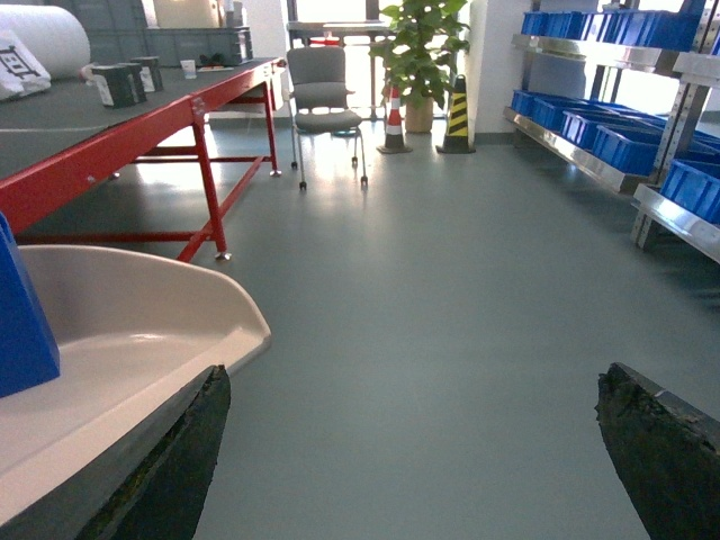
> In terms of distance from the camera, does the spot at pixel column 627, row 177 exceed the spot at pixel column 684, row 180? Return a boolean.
True
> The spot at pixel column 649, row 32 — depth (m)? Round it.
2.1 metres.
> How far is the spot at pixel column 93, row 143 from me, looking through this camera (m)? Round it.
1.3 metres.
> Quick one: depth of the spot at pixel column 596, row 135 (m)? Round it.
2.6 metres.
